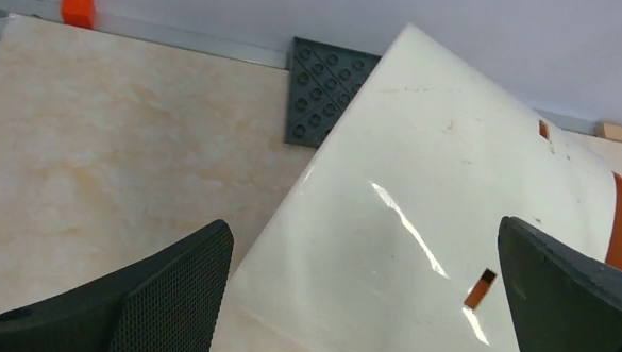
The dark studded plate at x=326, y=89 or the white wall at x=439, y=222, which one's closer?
white wall

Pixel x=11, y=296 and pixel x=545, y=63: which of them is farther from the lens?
pixel x=545, y=63

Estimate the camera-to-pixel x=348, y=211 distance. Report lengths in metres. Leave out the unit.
0.23

